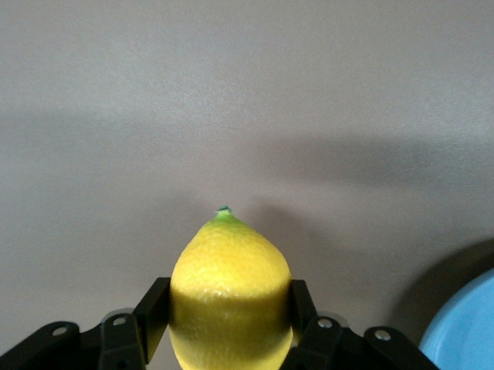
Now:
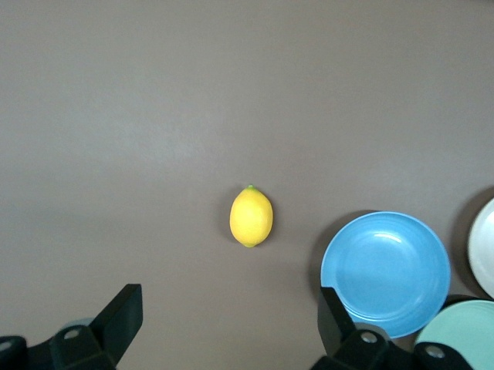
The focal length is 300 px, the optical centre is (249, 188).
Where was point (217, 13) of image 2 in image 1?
out of view
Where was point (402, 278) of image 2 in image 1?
out of view
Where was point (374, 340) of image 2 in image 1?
on the gripper
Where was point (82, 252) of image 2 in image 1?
out of view
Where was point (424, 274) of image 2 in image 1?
out of view
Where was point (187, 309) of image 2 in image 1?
out of view
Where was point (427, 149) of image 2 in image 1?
out of view
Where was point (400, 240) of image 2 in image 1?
out of view
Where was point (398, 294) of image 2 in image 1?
out of view
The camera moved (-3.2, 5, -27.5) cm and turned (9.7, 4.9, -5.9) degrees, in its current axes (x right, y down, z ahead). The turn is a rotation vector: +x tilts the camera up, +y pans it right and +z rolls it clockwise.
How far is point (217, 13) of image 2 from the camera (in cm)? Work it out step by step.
Same point in image 1: out of view, so can't triangulate
Estimated depth: about 47.8 cm
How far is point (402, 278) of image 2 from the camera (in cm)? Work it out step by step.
Same point in image 1: out of view, so can't triangulate
Estimated depth: about 47.2 cm
